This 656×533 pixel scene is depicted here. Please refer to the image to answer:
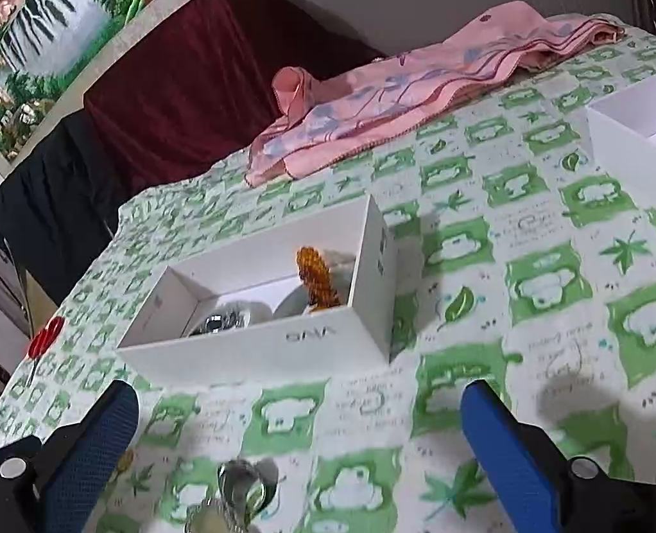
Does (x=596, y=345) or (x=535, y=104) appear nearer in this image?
(x=596, y=345)

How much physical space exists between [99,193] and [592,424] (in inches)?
42.02

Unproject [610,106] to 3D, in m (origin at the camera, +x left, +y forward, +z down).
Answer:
(-0.187, 0.193, -0.105)

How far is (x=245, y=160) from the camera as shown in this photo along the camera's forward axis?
604 millimetres

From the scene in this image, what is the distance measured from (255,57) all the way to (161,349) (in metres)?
0.500

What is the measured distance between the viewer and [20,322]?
7.032ft

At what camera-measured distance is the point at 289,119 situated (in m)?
0.572

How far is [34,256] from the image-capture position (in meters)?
0.934

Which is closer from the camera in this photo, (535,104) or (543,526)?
(543,526)

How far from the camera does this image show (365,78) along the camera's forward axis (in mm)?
647

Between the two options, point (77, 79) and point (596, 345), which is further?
point (77, 79)

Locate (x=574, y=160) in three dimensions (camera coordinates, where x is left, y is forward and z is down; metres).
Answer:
(-0.175, 0.232, -0.075)

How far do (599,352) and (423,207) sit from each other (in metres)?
0.171

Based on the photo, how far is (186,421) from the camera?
0.745ft

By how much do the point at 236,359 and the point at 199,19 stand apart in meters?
0.576

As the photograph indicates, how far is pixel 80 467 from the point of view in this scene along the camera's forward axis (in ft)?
0.226

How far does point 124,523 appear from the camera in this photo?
0.580ft
